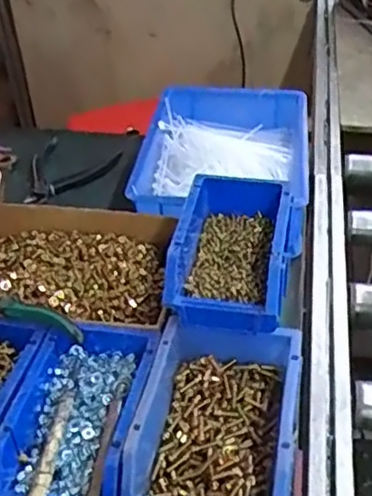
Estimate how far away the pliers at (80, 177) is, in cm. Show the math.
Opposite edges: (31, 159), (120, 159)
Physical size parallel to the image plane ≈ 12.5 cm
Apparent size = 120 - 31 = 89 px
Focal length ≈ 630 px
Depth = focal length · physical size / apparent size = 630 · 12.5 / 89 = 88.5 cm
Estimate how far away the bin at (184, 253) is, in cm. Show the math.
Opposite edges: (225, 177), (225, 328)
Physical size parallel to the image plane ≈ 14.4 cm
Apparent size = 328 - 177 = 151 px
Depth = focal length · physical size / apparent size = 630 · 14.4 / 151 = 60.1 cm
